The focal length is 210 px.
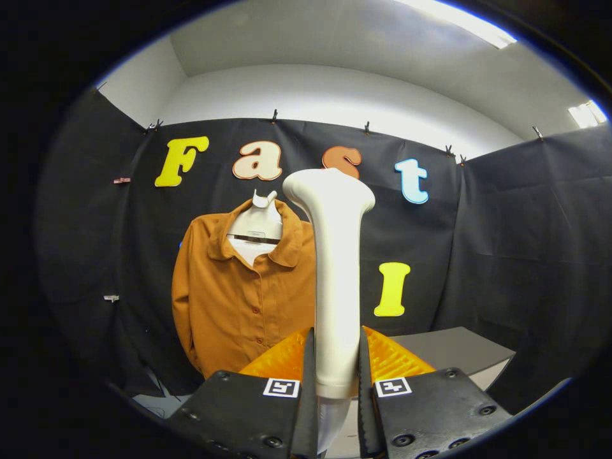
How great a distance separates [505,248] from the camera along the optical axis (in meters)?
0.639

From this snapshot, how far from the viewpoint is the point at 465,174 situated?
950 millimetres

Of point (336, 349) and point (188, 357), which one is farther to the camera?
point (188, 357)

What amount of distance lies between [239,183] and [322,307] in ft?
2.938

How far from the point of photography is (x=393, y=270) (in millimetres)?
906

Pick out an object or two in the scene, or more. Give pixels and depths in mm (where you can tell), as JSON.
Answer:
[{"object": "white garment steamer", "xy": [335, 275], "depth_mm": 124}, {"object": "orange-brown buttoned shirt", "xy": [242, 300], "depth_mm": 462}, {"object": "white hanger form", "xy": [258, 224]}]

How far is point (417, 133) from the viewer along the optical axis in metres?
1.008

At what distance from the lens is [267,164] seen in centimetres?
92.3

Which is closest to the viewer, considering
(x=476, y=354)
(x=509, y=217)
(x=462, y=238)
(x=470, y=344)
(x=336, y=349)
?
(x=336, y=349)

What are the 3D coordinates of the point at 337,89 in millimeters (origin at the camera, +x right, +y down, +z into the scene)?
(149, -1017, 1021)

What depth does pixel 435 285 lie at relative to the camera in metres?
0.904

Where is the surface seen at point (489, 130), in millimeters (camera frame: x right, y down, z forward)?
(1520, -1044, 1057)

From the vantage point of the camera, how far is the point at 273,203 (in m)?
0.536

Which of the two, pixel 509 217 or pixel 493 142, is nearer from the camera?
pixel 509 217

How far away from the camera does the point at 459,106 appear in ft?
3.519

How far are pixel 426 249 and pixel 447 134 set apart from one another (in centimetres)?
93.0

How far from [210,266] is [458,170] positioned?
4.460 feet

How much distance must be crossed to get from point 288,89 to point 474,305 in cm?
175.1
